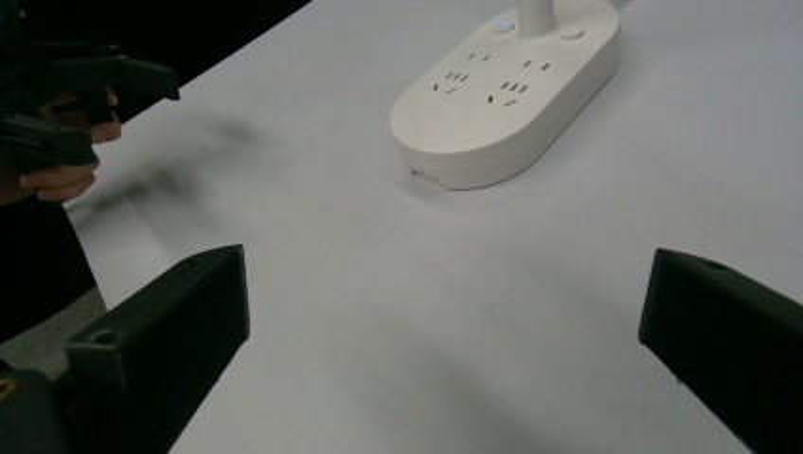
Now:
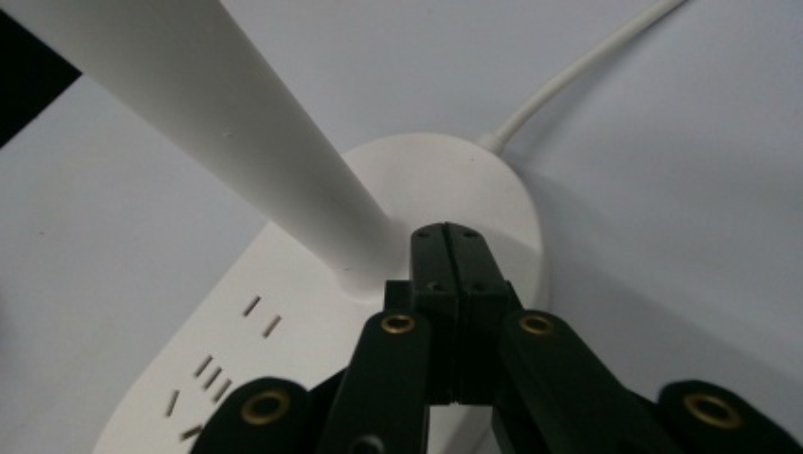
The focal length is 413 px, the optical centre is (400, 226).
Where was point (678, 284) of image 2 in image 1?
[679, 47]
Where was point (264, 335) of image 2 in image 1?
[483, 61]
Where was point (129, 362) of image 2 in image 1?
[363, 124]
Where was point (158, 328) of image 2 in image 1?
[379, 110]
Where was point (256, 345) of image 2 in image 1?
[479, 64]
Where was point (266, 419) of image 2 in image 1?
on the gripper
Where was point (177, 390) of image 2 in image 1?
[436, 84]
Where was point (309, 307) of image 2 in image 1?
[506, 48]
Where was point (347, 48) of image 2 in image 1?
[479, 0]
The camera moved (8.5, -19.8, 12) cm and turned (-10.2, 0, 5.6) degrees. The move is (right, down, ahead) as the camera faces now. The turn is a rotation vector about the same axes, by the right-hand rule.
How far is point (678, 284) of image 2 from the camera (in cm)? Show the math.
Same point in image 1: (679, 47)
Lens distortion: small
With the camera's turn undone = (679, 47) rotated by (10.2, 0, -5.6) degrees = (685, -79)
Disparity in y = -79 - 284 = -363 px
Pixels from centre = -79 - 226 = -305 px
Depth = (focal length * move down - pixels from centre * move ahead) / disparity = (413 * (-19.8) - (-305) * 12) / (-363) = (-8177.4 - (-3660)) / (-363) = -4517.4 / (-363) = 12.4 cm
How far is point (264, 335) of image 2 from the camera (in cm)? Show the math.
Same point in image 1: (483, 61)
Lens distortion: small
With the camera's turn undone = (483, 61) rotated by (10.2, 0, -5.6) degrees = (469, -40)
Disparity in y = -40 - 335 = -375 px
Pixels from centre = -40 - 226 = -266 px
Depth = (focal length * move down - pixels from centre * move ahead) / disparity = (413 * (-19.8) - (-266) * 12) / (-375) = (-8177.4 - (-3192)) / (-375) = -4985.4 / (-375) = 13.3 cm
